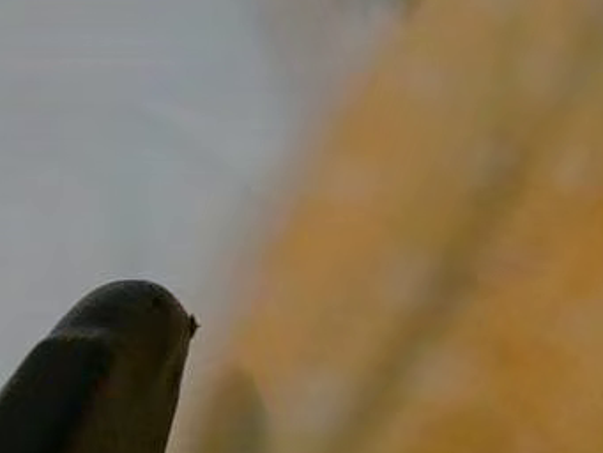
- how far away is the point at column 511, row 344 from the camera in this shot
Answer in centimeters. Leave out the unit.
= 15.2
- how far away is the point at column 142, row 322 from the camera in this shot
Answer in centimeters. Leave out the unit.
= 8.9
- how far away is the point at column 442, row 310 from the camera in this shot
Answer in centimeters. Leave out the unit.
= 15.4
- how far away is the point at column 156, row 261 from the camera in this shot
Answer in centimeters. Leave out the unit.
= 19.5
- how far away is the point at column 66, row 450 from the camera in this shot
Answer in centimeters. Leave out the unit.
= 6.6
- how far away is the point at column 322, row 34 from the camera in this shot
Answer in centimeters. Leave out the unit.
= 26.6
